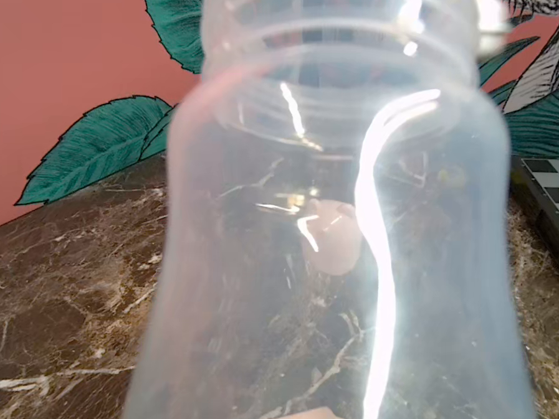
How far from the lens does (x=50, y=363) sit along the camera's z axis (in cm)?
33.0

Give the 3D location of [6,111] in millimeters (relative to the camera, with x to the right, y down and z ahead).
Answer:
(-295, -98, 492)

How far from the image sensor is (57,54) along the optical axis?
1.693 feet

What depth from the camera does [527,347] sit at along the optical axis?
1.055ft

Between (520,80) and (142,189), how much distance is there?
561 mm

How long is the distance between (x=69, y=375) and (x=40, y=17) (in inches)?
14.61

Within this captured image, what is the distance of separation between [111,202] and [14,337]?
18.8 cm

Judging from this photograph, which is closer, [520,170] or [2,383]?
[2,383]

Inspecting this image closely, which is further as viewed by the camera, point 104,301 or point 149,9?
point 149,9

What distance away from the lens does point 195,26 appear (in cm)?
65.1

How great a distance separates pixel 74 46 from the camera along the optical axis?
1.735 ft

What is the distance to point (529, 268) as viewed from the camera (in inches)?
15.57

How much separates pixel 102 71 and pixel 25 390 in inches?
14.97

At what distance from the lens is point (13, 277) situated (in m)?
0.407

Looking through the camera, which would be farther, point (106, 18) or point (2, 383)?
point (106, 18)

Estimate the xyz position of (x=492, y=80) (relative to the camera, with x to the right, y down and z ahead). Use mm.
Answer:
(333, -187, 648)

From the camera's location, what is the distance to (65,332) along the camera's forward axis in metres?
0.354
